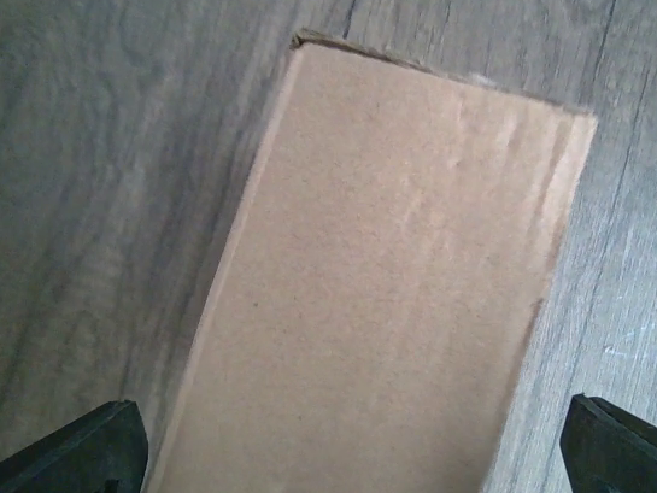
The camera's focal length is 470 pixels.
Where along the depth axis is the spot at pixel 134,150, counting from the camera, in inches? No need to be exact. Around 8 inches
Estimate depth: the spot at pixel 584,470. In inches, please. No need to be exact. Around 3 inches
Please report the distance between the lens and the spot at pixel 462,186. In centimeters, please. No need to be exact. Around 9 centimeters
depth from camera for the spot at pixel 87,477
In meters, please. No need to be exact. Around 0.08 meters
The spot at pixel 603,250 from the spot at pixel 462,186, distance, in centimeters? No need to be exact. Around 13 centimeters
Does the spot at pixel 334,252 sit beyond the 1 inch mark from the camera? Yes
